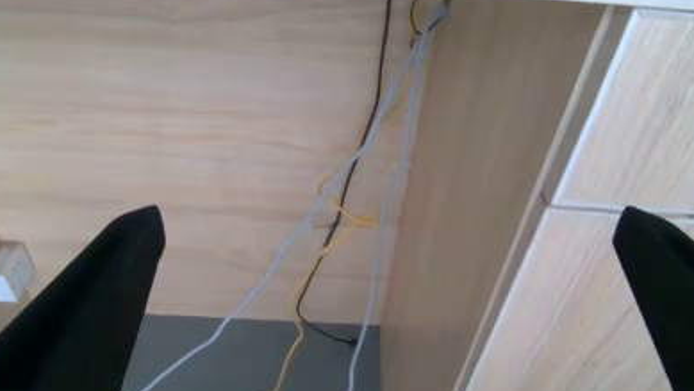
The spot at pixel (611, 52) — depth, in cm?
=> Somewhere near 30.5 cm.
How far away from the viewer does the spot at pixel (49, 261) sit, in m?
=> Estimated at 1.181 m.
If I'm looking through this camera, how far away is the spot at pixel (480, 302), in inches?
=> 18.8 in or so.
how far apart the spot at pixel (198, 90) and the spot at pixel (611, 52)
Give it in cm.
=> roughly 70.7 cm
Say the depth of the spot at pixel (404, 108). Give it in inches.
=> The depth is 35.3 in.
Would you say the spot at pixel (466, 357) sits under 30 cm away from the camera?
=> no
